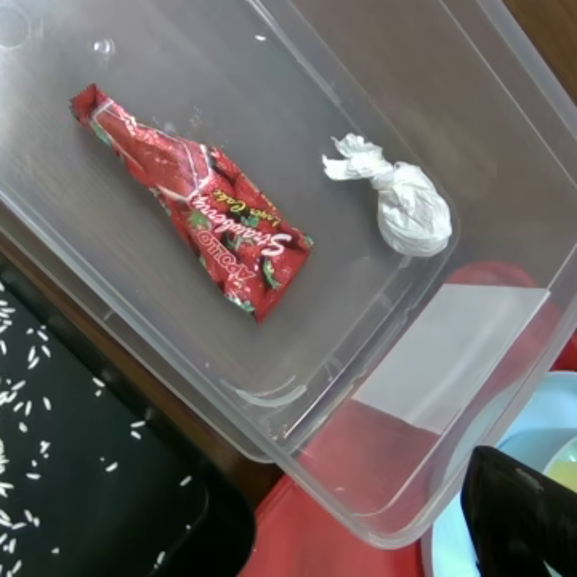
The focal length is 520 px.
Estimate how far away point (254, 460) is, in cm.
27.1
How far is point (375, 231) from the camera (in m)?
0.294
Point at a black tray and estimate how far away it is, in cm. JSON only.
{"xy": [121, 515], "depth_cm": 24.8}
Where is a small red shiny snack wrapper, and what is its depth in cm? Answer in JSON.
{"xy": [249, 246], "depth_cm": 26.0}
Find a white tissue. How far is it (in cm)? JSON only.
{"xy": [415, 229], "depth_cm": 26.9}
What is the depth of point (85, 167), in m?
0.249
